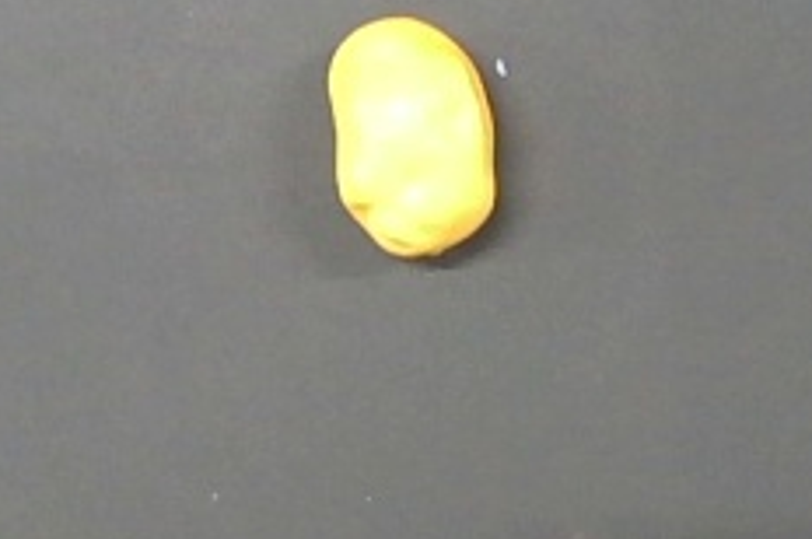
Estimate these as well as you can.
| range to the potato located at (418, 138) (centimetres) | 52.1 |
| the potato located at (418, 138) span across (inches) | 2.5 |
